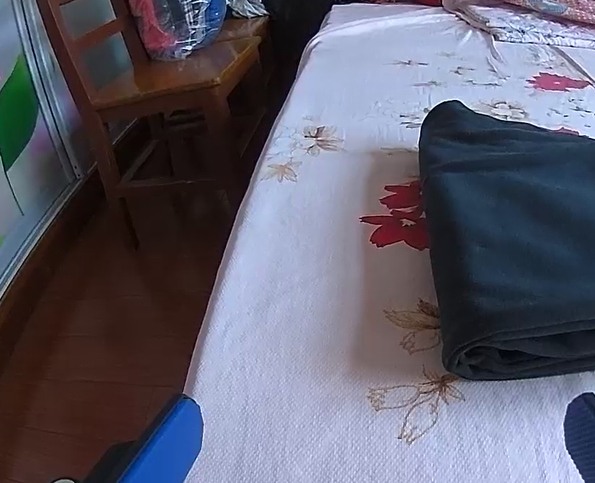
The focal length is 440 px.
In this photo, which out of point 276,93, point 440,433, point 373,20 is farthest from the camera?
point 276,93

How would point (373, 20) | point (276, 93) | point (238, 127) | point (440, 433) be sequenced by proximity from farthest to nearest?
point (276, 93) > point (238, 127) > point (373, 20) > point (440, 433)

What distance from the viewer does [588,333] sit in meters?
0.19

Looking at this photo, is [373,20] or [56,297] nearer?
[373,20]

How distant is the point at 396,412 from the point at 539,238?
13.1cm

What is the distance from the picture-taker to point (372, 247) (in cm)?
31.0

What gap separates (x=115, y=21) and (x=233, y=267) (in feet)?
3.40

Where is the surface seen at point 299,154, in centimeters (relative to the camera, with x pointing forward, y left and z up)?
(43.5, -0.1, 8.6)

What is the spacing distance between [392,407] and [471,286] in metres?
0.07

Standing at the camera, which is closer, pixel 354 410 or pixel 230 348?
pixel 354 410

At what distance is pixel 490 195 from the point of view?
0.892 ft

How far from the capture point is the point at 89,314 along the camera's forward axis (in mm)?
1053

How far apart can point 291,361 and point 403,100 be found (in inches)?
15.83

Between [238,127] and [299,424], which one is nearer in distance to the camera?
[299,424]

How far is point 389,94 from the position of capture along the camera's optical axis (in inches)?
21.57

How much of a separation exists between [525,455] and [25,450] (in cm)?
98.9

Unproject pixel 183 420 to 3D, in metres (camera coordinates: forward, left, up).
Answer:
(0.104, 0.030, -0.044)

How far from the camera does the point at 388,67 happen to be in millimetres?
649

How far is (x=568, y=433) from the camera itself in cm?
9.4

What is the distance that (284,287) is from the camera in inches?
11.48

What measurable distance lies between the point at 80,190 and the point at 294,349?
51.09 inches

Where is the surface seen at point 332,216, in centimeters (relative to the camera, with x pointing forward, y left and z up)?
(34.6, -2.7, 1.9)

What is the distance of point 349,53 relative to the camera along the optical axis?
0.74m
